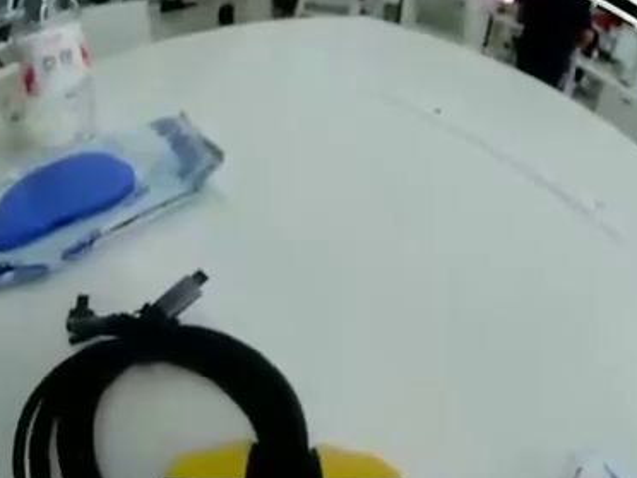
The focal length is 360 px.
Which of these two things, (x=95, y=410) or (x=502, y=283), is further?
(x=502, y=283)

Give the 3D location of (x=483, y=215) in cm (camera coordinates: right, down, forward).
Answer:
(11.5, -1.9, 23.5)

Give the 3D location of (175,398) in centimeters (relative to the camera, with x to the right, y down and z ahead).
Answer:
(-5.4, 6.0, 12.2)

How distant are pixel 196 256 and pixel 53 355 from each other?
3.44 inches

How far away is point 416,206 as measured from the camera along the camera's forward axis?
0.754 ft

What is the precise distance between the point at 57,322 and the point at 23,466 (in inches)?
2.90

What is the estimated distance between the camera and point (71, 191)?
195mm

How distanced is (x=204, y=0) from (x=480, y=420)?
5478mm

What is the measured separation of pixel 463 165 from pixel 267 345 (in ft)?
0.740

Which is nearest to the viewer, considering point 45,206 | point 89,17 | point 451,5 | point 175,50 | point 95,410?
point 95,410

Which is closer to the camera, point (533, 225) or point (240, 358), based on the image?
point (240, 358)

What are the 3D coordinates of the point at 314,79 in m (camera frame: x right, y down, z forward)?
(-0.001, -0.187, 0.398)

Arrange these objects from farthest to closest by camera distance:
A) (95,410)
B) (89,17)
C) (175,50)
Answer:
(89,17), (175,50), (95,410)

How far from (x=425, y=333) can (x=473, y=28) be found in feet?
8.064

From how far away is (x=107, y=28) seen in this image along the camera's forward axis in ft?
4.832

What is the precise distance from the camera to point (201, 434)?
113 millimetres

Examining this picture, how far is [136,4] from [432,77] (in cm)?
186.7

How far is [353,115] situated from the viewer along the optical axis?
32.6 cm

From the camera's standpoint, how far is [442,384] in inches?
5.50

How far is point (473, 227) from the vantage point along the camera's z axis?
22.3cm

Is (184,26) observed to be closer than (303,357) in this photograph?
No

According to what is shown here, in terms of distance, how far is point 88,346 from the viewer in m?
0.123

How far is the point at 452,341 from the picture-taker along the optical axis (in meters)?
0.156
